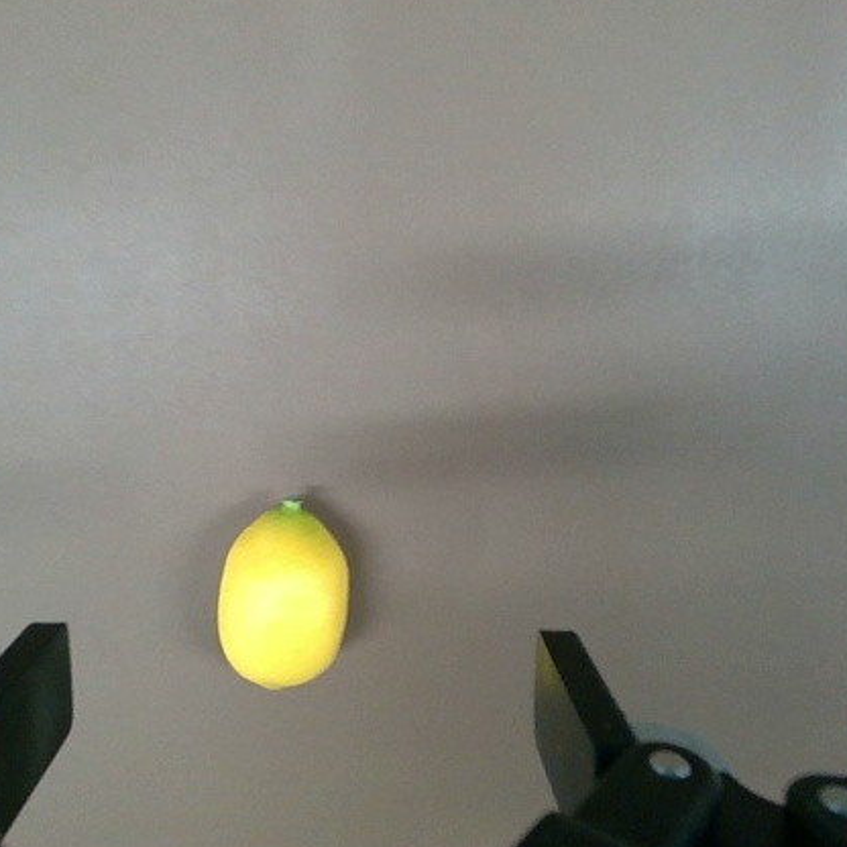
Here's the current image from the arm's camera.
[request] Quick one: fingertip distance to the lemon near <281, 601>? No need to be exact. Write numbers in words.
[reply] nineteen centimetres
